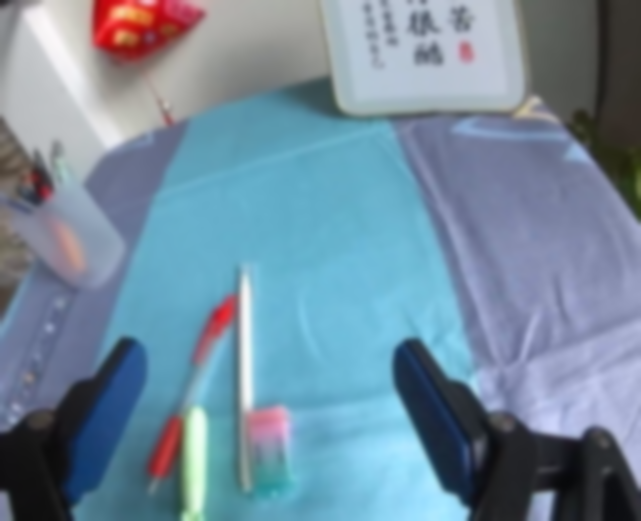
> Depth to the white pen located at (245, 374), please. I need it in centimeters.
I'd estimate 20.5 cm.
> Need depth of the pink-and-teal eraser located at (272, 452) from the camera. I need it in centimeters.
About 16.5 cm from the camera.
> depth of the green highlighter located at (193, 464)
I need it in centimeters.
It's about 16.7 cm away.
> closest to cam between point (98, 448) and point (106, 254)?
Going with point (98, 448).
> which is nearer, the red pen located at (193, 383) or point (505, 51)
The red pen located at (193, 383) is closer.
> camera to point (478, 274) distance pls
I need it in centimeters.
About 21.3 cm from the camera.
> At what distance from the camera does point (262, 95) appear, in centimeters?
It's roughly 47.4 cm from the lens.
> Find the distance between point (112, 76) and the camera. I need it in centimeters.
62.9 cm.
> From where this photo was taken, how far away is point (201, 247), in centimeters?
Estimated at 29.6 cm.
